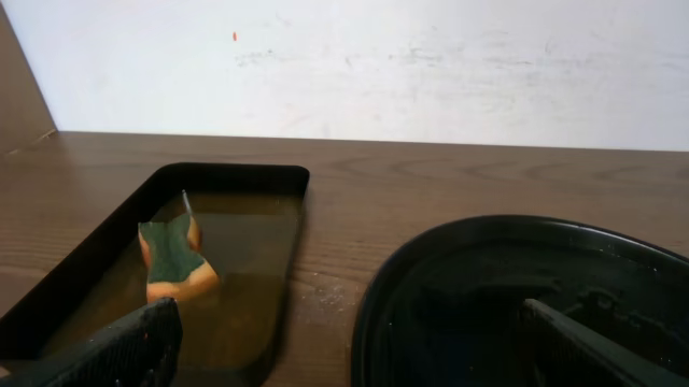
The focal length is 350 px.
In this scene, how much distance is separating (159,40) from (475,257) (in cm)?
55.6

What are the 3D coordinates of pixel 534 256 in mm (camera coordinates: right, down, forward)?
(191, 63, 355)

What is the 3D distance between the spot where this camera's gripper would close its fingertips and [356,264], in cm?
25.3

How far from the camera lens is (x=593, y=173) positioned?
0.52 metres

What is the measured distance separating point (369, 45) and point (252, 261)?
1.221ft

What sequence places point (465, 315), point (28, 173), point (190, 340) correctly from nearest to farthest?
point (190, 340) < point (465, 315) < point (28, 173)

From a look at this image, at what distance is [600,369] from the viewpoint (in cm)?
6.6

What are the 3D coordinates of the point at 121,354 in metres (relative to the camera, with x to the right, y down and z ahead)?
(-0.048, 0.034, 0.073)

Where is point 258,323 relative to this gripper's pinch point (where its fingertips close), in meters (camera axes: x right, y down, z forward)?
(-0.071, 0.070, 0.186)

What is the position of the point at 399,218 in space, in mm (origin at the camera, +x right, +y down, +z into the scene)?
(62, 29, 414)

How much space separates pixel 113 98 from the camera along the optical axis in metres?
0.60

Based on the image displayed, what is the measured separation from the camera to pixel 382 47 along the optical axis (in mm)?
533

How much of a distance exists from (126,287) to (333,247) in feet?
0.63

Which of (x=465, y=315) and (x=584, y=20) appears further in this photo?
(x=584, y=20)

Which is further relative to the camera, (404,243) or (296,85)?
(296,85)

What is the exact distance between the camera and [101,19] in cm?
53.3

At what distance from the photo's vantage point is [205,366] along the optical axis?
249 millimetres

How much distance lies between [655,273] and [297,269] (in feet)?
1.13

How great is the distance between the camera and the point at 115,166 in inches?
20.24

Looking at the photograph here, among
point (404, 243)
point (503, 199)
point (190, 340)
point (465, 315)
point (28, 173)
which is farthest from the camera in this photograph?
point (28, 173)

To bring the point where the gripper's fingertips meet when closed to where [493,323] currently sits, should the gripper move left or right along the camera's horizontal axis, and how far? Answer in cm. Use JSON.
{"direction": "right", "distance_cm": 12.1}

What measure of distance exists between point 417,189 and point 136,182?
15.08 inches

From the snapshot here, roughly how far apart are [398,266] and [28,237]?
394mm

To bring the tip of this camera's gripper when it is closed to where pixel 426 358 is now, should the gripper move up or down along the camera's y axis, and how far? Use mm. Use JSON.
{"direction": "down", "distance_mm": 87}

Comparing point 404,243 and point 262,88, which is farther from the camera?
point 262,88

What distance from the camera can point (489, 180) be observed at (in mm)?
498

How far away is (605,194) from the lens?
0.47 m
